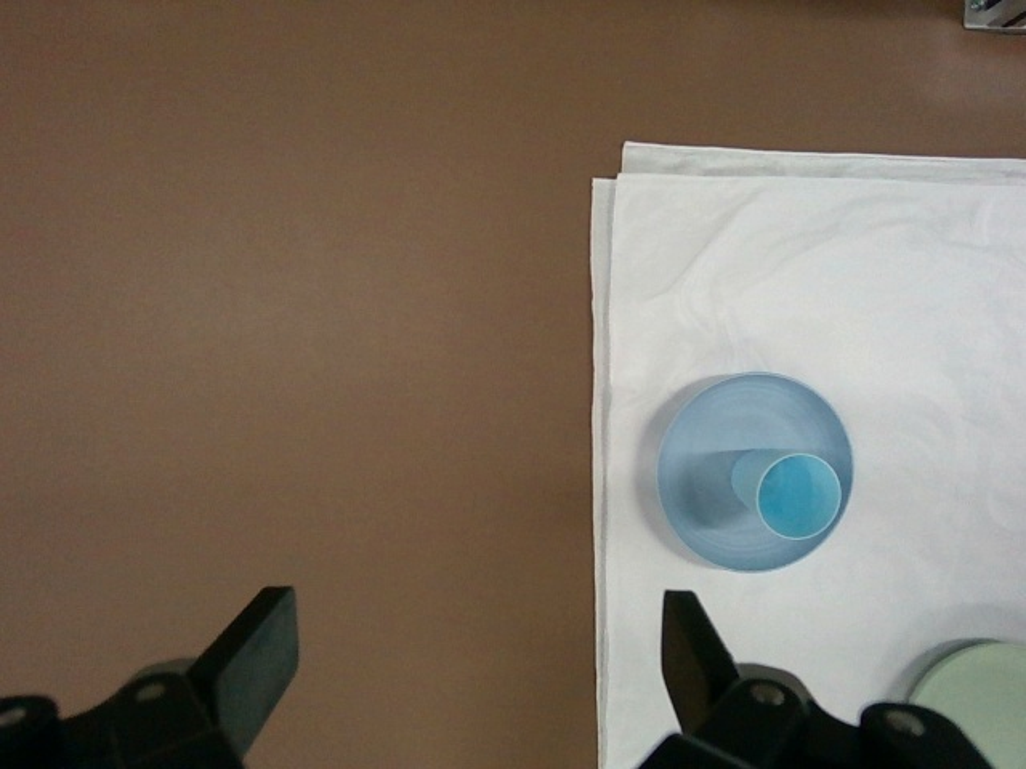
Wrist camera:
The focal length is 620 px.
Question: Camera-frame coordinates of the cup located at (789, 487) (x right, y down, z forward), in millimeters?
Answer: (259, 92, 590)

